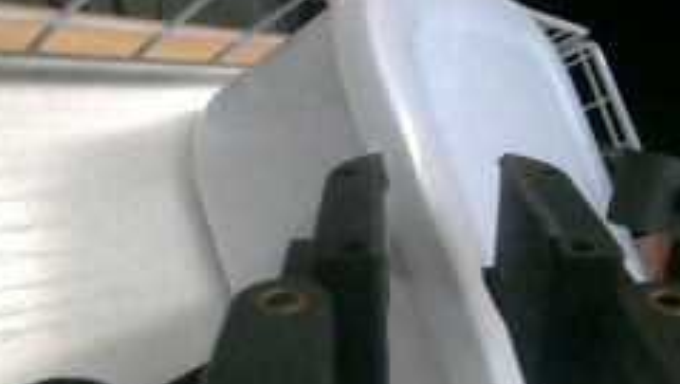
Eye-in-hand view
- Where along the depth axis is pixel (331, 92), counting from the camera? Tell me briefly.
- Roughly 7.9 inches.
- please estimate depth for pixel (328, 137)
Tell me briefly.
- I'd estimate 8.0 inches.
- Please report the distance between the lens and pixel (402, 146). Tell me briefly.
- I'd estimate 7.1 inches.
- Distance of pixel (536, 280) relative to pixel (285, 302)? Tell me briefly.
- About 1.5 inches.
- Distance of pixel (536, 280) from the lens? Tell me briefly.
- Approximately 3.5 inches.
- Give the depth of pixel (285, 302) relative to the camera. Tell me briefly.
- 3.2 inches, roughly.
